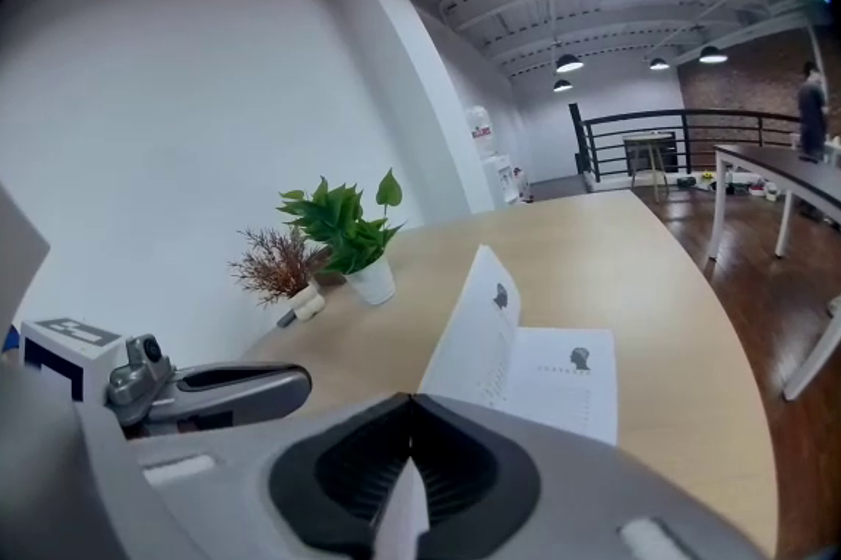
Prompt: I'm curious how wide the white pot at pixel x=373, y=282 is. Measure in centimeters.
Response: 7.9 centimeters

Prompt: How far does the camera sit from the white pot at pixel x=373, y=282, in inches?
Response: 17.9 inches

